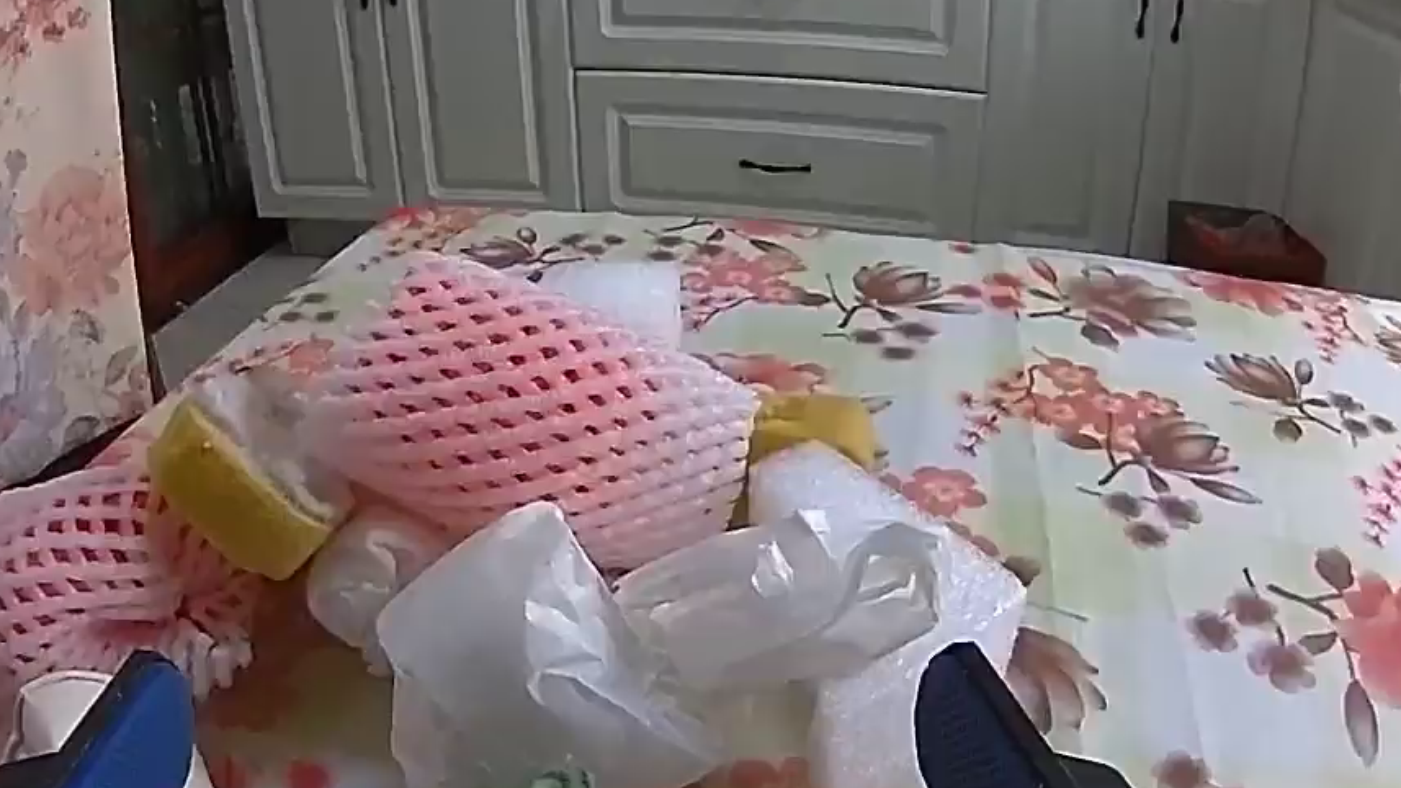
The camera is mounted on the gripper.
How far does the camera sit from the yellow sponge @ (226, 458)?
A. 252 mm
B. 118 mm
A
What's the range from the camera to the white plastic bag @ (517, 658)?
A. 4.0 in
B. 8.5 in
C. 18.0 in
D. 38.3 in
B
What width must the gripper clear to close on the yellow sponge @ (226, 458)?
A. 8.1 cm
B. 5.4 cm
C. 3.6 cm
B
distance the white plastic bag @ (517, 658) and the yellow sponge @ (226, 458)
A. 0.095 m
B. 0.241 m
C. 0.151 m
A
